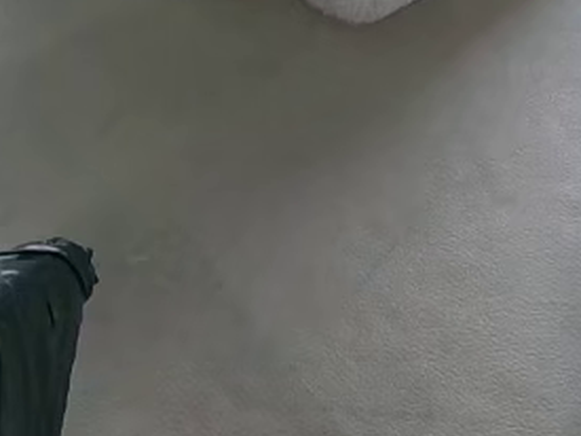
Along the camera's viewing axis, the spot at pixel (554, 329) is 110 millimeters out.
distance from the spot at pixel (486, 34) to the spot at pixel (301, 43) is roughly 31 millimeters
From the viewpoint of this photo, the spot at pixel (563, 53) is 135 millimeters away.
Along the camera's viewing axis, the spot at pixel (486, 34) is 137 millimeters out.
